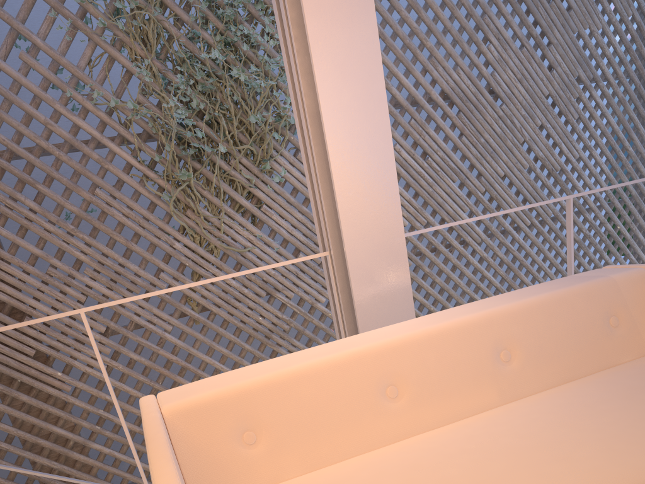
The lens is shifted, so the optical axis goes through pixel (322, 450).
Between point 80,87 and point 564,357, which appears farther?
point 80,87

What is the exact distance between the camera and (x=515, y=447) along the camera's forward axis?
27.5 inches

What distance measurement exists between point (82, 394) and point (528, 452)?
3749 millimetres

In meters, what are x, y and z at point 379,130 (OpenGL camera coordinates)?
(0.12, 0.67, -1.09)

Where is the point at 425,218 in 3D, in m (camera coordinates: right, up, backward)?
(0.59, 1.34, -2.99)

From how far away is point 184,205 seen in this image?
2411mm

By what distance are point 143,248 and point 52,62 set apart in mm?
1578

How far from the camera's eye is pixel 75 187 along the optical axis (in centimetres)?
219

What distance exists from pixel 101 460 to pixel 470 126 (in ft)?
9.00

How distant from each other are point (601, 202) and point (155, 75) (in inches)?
117

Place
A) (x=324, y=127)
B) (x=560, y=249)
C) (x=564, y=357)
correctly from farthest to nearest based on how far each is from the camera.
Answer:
1. (x=560, y=249)
2. (x=324, y=127)
3. (x=564, y=357)

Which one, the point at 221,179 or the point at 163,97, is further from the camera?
the point at 221,179

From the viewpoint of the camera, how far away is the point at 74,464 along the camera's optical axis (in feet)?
8.40

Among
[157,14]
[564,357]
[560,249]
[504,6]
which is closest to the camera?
[564,357]

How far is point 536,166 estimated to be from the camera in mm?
3232

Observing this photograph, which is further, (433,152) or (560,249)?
(560,249)

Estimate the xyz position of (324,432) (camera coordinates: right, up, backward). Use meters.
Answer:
(0.00, 0.03, -0.80)

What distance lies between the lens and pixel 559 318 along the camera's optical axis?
3.02 ft

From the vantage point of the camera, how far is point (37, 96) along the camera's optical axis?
6.80ft

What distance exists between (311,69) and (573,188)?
312cm

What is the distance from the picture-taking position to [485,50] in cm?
287

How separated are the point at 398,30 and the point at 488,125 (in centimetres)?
73

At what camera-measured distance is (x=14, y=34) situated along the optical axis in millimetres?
2022
